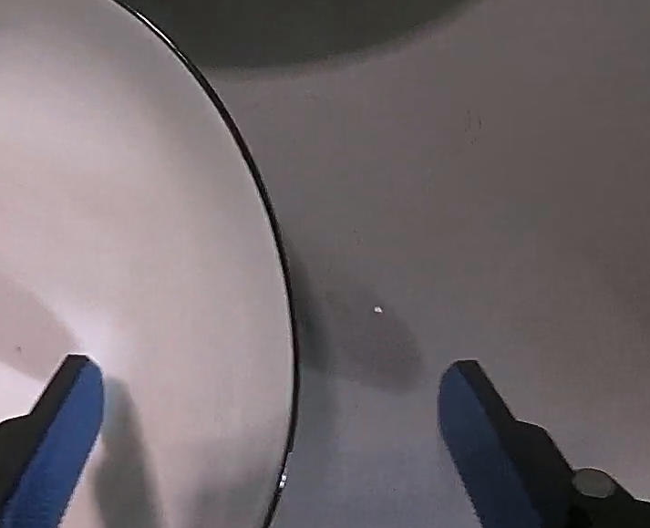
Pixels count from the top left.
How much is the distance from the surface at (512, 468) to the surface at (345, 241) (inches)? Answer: ~2.5 in.
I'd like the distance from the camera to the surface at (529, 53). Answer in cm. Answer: ~12.7 cm.
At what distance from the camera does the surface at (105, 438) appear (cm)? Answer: ~12.1 cm.
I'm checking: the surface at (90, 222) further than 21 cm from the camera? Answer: No.
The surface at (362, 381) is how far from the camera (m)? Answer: ~0.126 m.
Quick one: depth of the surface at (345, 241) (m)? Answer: ~0.126 m.
